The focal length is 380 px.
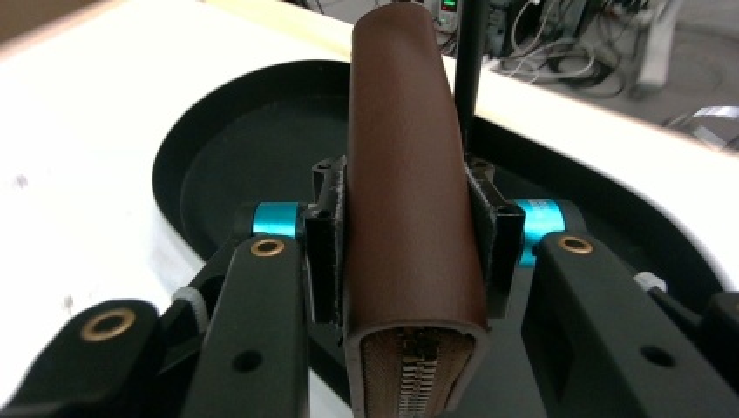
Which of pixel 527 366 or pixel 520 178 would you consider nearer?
pixel 527 366

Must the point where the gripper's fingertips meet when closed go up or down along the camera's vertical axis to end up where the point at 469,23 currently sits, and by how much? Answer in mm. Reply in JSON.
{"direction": "up", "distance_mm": 86}

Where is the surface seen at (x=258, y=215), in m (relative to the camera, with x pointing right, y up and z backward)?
(-0.025, -0.002, -0.088)

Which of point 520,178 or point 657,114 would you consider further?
point 657,114

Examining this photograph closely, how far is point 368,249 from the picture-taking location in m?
0.084

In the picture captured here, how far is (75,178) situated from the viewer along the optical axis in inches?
9.98

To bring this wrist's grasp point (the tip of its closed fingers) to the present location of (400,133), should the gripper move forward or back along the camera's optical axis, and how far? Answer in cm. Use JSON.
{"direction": "back", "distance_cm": 1.7}

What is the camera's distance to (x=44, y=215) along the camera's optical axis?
0.236 meters

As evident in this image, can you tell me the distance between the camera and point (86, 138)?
0.279 m

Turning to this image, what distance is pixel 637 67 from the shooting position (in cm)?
124.1

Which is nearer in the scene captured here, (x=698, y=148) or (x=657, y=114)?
(x=698, y=148)

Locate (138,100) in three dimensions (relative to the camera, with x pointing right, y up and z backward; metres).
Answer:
(-0.185, 0.087, -0.303)

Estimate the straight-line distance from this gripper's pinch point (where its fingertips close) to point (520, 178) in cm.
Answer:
12.7

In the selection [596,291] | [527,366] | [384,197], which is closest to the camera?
[596,291]

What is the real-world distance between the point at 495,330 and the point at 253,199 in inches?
5.96

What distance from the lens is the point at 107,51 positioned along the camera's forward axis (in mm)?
357

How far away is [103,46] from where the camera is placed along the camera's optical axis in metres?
0.363

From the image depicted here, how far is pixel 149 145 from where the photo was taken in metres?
0.267

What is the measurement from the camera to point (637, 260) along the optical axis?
176mm

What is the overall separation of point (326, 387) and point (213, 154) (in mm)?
168

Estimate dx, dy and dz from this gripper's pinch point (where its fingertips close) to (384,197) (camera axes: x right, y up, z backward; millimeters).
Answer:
(-5, 9, 24)

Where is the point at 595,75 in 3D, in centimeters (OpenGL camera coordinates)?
(74.9, 44.0, -124.5)

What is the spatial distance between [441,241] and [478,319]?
0.018 m

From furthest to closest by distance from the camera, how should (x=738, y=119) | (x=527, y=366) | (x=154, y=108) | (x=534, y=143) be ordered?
(x=738, y=119), (x=154, y=108), (x=534, y=143), (x=527, y=366)

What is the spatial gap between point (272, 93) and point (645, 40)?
1506mm

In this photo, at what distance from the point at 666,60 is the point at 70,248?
5.004ft

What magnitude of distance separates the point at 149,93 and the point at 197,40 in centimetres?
8.0
